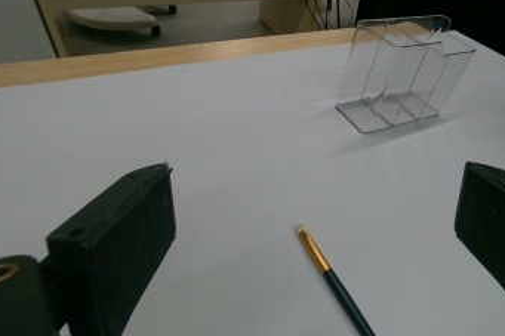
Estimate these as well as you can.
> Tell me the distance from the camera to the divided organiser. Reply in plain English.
29.7 cm from the camera.
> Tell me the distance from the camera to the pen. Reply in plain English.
21.6 cm from the camera.
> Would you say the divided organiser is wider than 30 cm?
No.
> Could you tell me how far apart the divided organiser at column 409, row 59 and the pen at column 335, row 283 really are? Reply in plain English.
They're about 21.1 cm apart.
